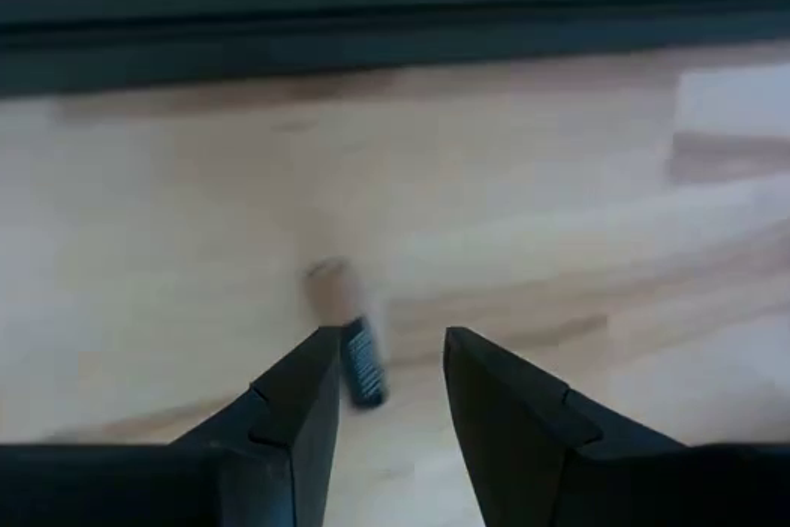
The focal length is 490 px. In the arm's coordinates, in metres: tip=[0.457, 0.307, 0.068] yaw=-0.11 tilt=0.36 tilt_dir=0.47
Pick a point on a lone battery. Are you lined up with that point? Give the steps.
Lone battery: at (353, 329)
Going straight down, the gripper lands at: (336, 307)
Error right in the image ≈ 0.006 m
Error up in the image ≈ -0.006 m
Image right, in the arm's axes = (cos(yaw), sin(yaw)) = (cos(-0.11), sin(-0.11)) = (0.994, -0.110)
Image up, in the arm's axes = (-sin(yaw), cos(yaw)) = (0.110, 0.994)
Move = error right * image right + error up * image up = 0.006 * (0.994, -0.110) + (-0.006) * (0.110, 0.994) = (0.005, -0.007) m
Goal = tip + move = (0.457, 0.307) + (0.005, -0.007) = (0.462, 0.300) m
Distance to move = sqrt(0.005^2 + (-0.007)^2) = 0.009 m
Lined up (within 0.02 m)? 0.009 < 0.02, so yes
